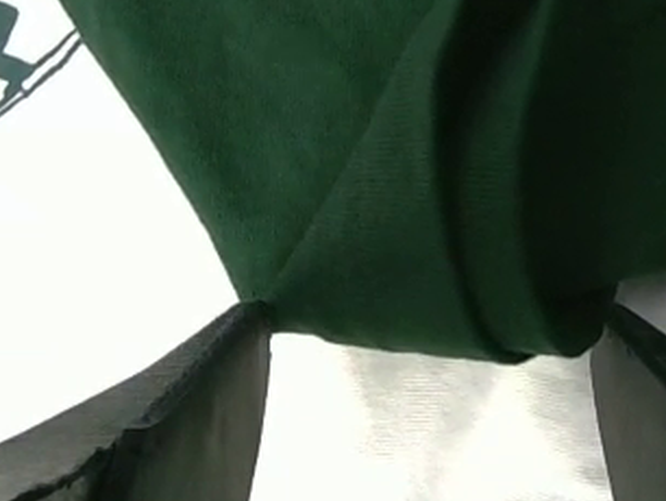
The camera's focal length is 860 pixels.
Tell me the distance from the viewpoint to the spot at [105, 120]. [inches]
8.3 inches or so.
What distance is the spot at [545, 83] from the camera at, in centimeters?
About 12.2 centimeters.
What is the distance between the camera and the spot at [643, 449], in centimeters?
Maybe 11.1 centimeters.
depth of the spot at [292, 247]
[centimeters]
I'd estimate 16.0 centimeters.
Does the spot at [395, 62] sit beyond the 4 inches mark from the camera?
yes
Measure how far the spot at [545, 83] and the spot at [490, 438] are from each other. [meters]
I'd say 0.076 meters.
